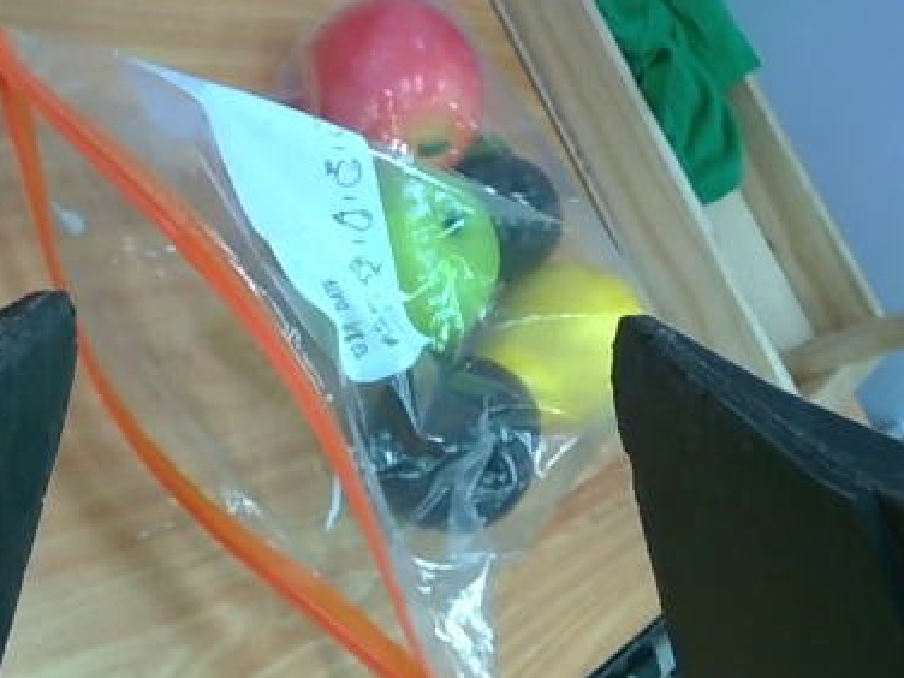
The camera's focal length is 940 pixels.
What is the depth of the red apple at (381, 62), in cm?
39.7
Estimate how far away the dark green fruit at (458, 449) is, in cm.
31.3
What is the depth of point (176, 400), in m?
0.320
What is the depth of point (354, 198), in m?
0.297
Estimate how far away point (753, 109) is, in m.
0.722
